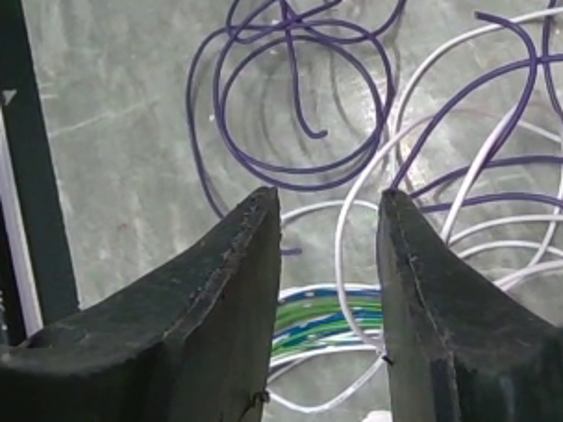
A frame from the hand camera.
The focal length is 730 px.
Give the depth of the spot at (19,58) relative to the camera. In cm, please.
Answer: 33.7 cm.
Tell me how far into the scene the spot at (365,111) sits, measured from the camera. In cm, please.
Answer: 25.7 cm.
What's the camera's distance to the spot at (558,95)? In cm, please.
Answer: 22.6 cm.
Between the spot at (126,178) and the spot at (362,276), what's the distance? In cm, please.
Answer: 10.9 cm.
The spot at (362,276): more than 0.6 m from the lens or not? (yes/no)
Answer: No.
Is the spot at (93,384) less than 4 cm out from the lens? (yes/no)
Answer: No.
